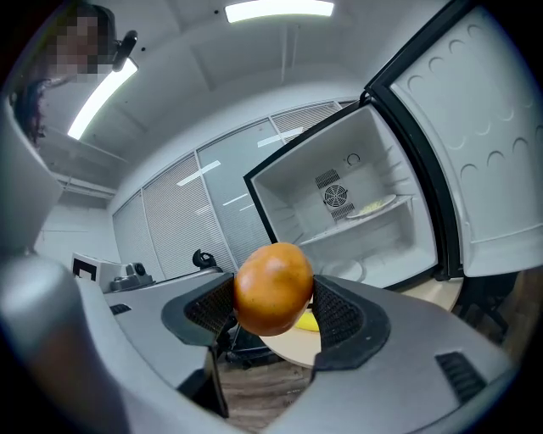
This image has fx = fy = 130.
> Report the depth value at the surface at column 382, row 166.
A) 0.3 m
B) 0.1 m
A)
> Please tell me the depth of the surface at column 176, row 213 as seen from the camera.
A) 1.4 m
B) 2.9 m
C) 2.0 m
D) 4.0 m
A)
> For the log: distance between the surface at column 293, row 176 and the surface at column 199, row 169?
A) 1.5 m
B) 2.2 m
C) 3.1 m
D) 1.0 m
A)
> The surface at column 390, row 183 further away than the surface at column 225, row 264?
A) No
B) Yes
A)
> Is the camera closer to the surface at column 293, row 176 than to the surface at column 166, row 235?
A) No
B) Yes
B)
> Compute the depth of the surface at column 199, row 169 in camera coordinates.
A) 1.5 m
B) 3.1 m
A)
